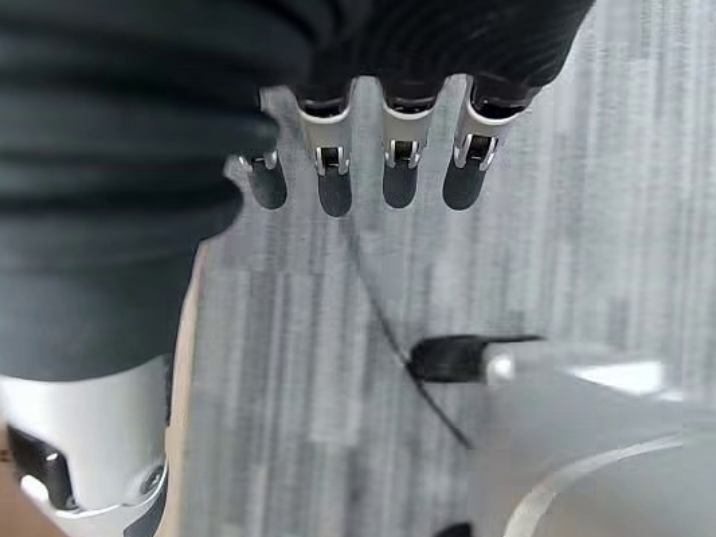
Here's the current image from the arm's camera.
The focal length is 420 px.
> For this image, determine the depth of the surface at (231, 283). Report lengths in inches.
about 25.2 in
> If I'm looking through this camera, how far away is the surface at (394, 231) in inches?
about 24.5 in
> How far into the scene is the surface at (364, 53), counting from the camera in inches?
about 3.4 in
> camera to the surface at (387, 364) distance pls
Report lengths in inches.
about 23.9 in
> Depth reading at the surface at (552, 224) in inches?
about 23.8 in
